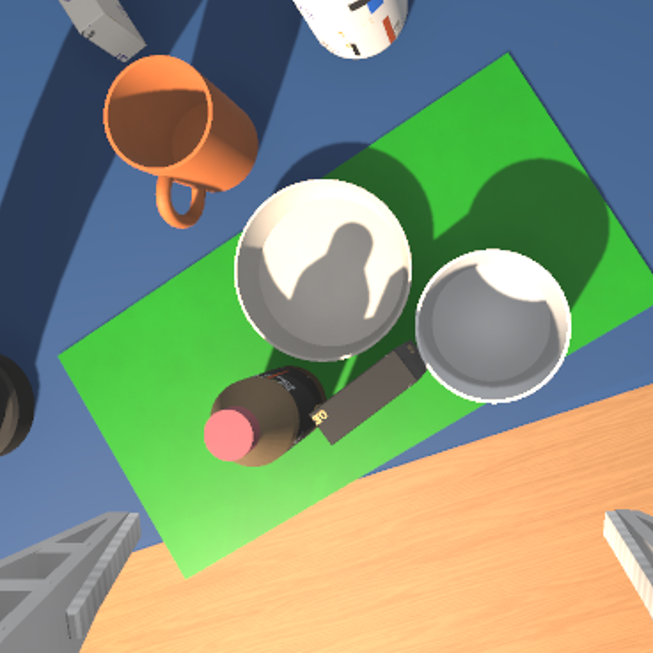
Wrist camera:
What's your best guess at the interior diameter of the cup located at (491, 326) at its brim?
Approx. 9.2 cm

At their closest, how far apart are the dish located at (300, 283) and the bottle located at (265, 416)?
Approx. 1.1 cm

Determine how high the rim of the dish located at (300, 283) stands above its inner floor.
Approx. 2.8 cm

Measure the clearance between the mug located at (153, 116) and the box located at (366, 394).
Approx. 16.1 cm

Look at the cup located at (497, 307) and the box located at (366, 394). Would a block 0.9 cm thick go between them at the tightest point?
No

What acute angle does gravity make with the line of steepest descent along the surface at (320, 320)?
Approx. 90 deg

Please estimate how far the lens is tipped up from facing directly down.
Approx. 14 deg

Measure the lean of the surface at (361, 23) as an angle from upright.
Approx. 0 deg

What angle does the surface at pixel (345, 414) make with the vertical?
Approx. 90 deg

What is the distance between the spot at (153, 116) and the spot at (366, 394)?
Approx. 26.3 cm

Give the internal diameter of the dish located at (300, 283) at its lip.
Approx. 12.6 cm

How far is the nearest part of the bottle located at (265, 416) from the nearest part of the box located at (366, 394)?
Approx. 1.2 cm

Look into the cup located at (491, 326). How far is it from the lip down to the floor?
Approx. 6.6 cm

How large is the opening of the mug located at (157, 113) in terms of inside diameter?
Approx. 7.0 cm

